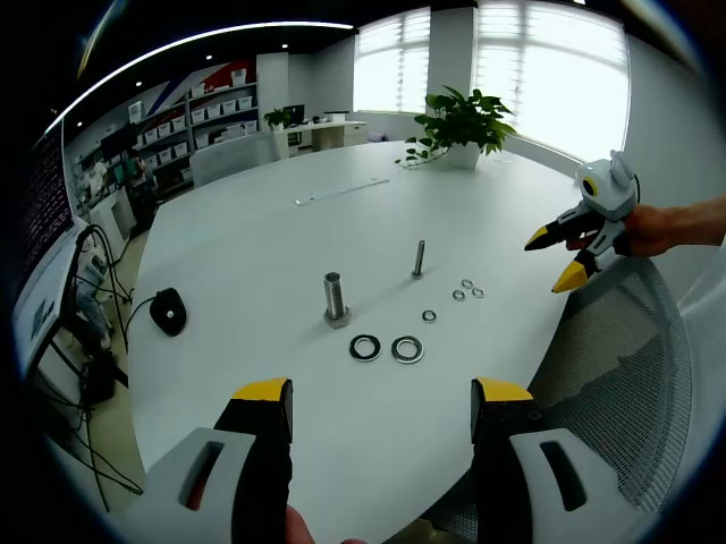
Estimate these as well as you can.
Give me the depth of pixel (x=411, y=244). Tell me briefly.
The depth at pixel (x=411, y=244) is 17.2 inches.
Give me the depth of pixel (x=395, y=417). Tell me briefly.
The depth at pixel (x=395, y=417) is 8.1 inches.
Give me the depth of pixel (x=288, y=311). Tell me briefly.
The depth at pixel (x=288, y=311) is 12.0 inches.
